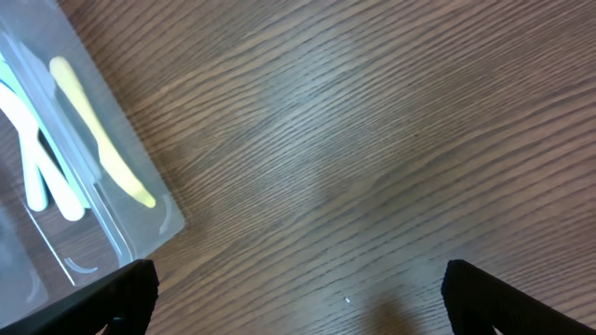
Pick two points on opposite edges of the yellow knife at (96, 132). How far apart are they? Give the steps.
Real span ≈ 17.0 cm
Edge pixels: (51, 60), (141, 202)
Span in the image = sqrt((141 - 51)^2 + (202 - 60)^2) = 168 px
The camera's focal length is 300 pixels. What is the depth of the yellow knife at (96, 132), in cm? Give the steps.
Distance = focal length * real span / span in the image = 300 * 17.0 / 168 = 30.4 cm
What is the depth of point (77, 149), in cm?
30.4
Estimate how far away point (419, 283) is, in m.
0.26
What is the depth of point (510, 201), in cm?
24.4
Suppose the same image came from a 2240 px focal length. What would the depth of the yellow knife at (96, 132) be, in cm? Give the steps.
Distance = focal length * real span / span in the image = 2240 * 17.0 / 168 = 226.7 cm
